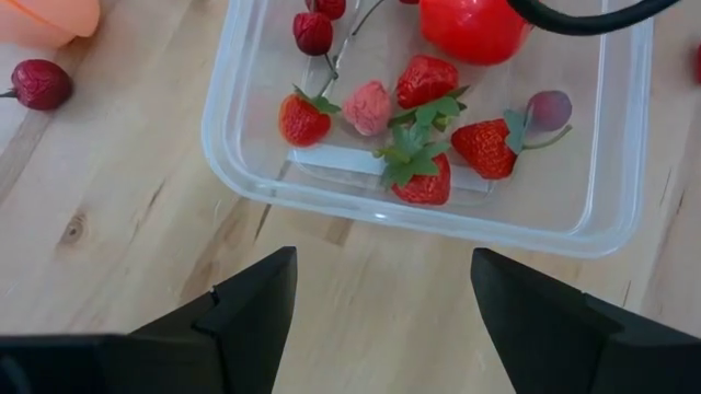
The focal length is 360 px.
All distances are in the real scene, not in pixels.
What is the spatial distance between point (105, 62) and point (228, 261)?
0.125 meters

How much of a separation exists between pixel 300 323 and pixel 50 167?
14.9 cm

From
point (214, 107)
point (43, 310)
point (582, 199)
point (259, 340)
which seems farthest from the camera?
point (582, 199)

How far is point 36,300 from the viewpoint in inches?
6.69

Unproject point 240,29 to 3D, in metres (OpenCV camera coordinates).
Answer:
(-0.041, -0.062, 0.128)

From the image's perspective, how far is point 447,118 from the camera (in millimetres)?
177

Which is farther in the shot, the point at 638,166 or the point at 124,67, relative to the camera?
the point at 124,67

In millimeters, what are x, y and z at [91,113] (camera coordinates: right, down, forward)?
(-137, -46, 183)

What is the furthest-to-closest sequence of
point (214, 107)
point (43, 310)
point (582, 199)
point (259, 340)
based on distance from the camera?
point (582, 199) → point (43, 310) → point (214, 107) → point (259, 340)

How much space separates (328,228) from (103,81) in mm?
142

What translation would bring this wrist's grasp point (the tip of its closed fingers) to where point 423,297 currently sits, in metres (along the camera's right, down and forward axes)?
(0.028, 0.033, 0.083)

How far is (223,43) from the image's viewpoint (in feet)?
0.413

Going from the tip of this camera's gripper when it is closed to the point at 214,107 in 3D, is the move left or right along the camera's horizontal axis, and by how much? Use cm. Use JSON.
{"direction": "left", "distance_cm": 5.9}

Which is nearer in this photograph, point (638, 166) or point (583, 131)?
point (638, 166)

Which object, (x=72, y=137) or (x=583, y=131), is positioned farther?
(x=583, y=131)

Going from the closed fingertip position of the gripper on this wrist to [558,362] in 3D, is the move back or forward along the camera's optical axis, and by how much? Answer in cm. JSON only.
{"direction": "back", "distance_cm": 4.1}

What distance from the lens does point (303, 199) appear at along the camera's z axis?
12.5cm

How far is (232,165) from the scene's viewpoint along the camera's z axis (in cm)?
12.3

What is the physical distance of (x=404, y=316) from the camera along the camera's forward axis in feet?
0.624

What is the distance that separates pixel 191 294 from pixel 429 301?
0.125 meters

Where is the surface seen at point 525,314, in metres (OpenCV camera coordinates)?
(0.039, 0.026, 0.079)

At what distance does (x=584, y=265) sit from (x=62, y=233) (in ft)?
0.927

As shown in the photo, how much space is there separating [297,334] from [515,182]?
14.9 cm

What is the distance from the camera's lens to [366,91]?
0.584ft

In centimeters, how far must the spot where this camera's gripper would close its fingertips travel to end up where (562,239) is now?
7.5

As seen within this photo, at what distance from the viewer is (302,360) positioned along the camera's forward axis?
181 mm

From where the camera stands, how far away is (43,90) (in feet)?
0.557
